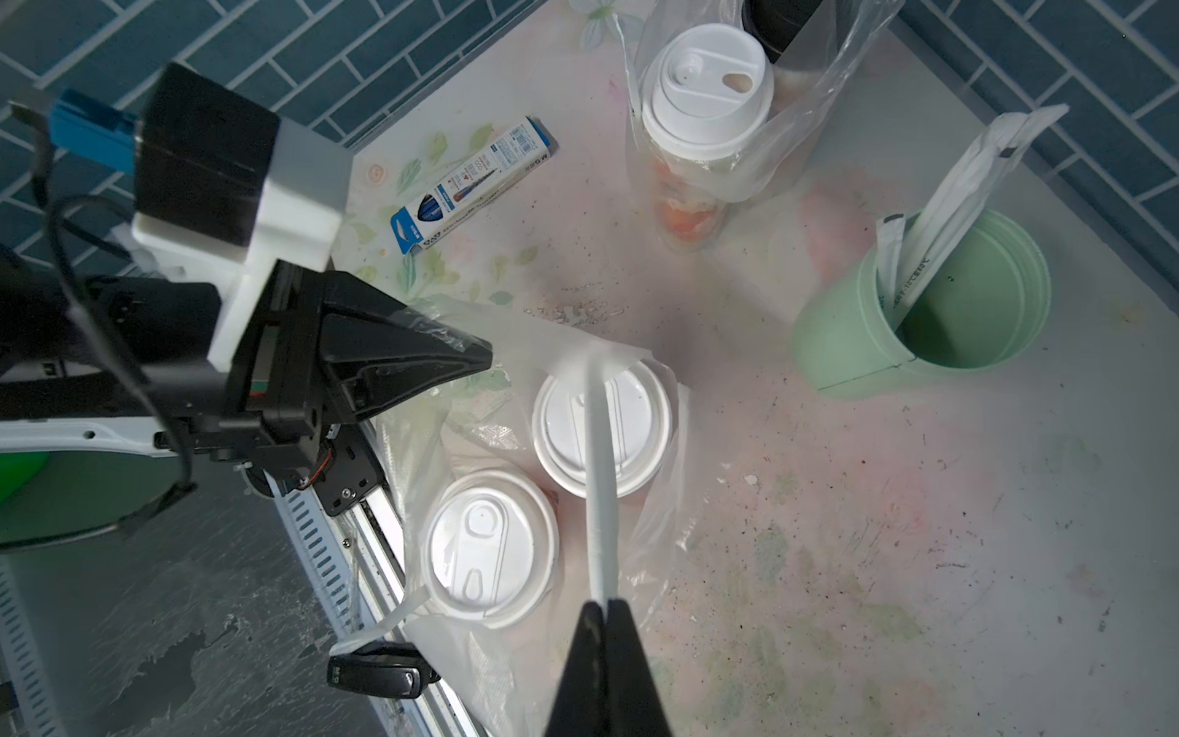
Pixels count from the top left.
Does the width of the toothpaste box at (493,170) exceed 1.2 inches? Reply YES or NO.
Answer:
YES
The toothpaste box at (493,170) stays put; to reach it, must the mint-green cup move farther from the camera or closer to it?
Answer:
farther
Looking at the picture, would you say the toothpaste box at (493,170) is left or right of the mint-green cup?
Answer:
left
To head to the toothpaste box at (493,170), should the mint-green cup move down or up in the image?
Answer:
up
